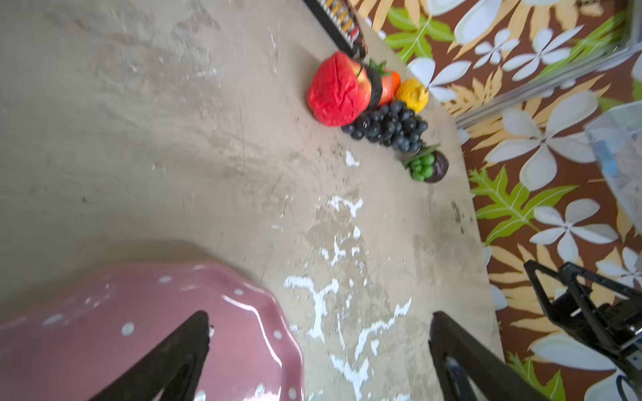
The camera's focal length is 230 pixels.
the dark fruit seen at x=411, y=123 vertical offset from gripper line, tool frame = up: 2.6 centimeters
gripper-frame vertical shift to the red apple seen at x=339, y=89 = up: 7.6 centimeters
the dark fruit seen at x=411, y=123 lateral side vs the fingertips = right
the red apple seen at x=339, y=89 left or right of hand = right
